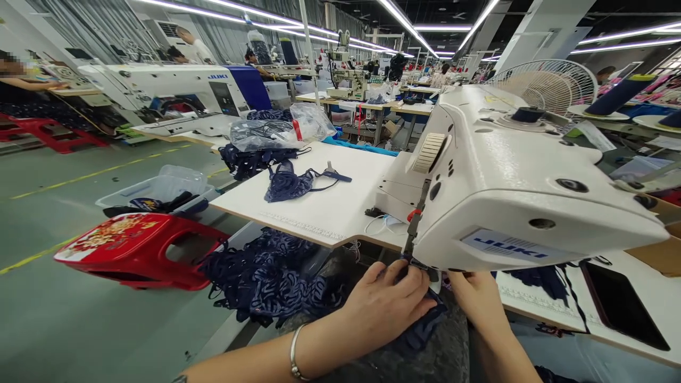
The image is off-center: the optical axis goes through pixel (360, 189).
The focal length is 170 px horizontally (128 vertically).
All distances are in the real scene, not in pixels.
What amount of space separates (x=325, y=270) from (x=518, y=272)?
52.6cm

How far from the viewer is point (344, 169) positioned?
0.673 metres

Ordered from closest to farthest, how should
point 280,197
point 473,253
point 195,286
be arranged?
point 473,253
point 280,197
point 195,286

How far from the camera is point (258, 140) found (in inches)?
25.08

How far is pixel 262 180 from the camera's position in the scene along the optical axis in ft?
1.956

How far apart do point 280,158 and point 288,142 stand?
4.43 inches

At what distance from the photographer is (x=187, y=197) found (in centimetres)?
124.5

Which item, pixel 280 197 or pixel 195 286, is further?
pixel 195 286

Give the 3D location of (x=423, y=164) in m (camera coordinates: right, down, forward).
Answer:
(0.080, -0.042, 0.213)

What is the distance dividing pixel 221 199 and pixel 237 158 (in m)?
0.290

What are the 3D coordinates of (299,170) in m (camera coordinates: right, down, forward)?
(-0.246, -0.106, 0.676)

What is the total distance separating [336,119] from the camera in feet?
11.878

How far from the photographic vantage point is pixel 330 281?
1.626ft

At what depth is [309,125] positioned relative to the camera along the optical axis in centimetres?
82.0

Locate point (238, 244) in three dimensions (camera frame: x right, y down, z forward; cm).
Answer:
(-62.3, 36.6, 85.3)

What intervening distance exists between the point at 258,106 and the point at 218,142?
14.76 inches

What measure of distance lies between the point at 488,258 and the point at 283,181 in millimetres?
570

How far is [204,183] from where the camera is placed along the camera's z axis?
1.295 metres

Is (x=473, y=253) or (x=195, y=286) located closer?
(x=473, y=253)

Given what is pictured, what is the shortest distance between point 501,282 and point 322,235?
43.1cm

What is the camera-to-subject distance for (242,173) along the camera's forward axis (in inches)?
28.74

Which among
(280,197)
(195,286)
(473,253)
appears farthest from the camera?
(195,286)
